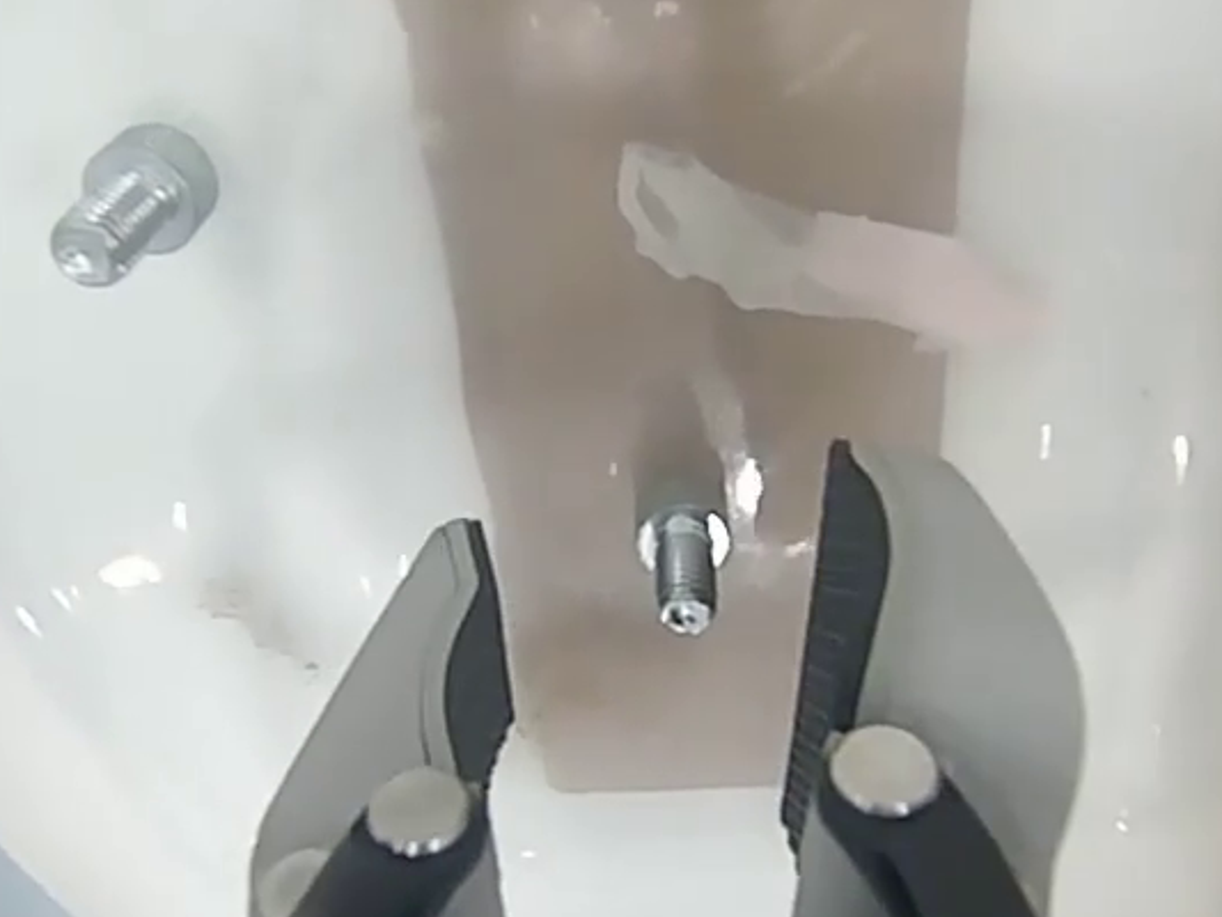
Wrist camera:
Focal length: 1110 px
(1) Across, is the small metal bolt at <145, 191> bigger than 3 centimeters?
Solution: no
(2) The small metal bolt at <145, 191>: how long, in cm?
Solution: about 2.0 centimeters
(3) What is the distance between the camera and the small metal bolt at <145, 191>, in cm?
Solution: about 11.8 centimeters
